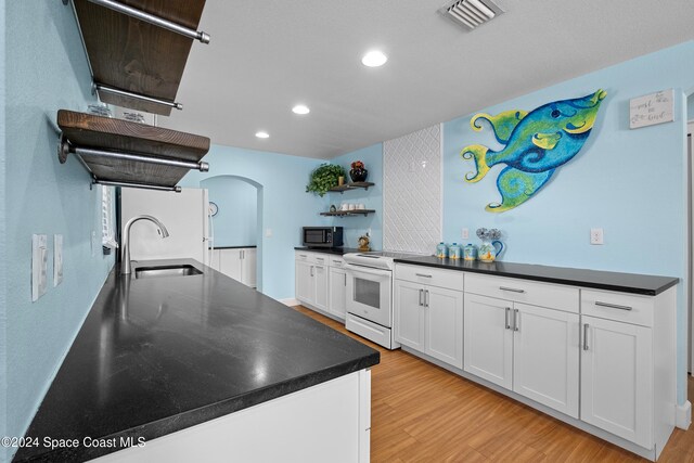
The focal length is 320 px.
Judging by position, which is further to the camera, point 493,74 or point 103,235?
point 493,74

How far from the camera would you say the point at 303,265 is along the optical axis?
15.9 ft

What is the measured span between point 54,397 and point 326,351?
568 millimetres

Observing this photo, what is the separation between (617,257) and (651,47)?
136cm

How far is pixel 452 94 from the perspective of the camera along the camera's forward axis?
270cm

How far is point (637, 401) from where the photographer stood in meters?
1.73

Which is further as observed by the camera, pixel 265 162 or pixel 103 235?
pixel 265 162

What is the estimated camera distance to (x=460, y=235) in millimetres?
3256

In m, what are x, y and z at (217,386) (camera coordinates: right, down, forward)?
(-0.27, 0.33, 0.67)

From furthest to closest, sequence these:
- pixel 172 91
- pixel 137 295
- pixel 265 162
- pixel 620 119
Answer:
pixel 265 162 > pixel 620 119 > pixel 137 295 > pixel 172 91

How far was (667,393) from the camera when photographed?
6.16 feet

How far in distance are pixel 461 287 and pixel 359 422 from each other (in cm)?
195

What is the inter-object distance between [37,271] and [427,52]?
7.19 feet

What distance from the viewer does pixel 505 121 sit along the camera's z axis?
2.86 m

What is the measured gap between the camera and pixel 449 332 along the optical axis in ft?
8.86

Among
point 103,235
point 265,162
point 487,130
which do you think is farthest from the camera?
point 265,162

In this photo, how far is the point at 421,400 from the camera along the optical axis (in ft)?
7.64

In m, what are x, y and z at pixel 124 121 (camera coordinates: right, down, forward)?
(-0.50, -0.25, 0.71)

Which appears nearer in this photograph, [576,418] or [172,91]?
[172,91]

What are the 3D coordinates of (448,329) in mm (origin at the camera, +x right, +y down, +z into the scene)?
(862, 829, 2707)

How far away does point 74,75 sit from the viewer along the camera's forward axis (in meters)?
0.90

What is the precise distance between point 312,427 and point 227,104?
2.87 metres

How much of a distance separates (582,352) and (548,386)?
1.13 ft
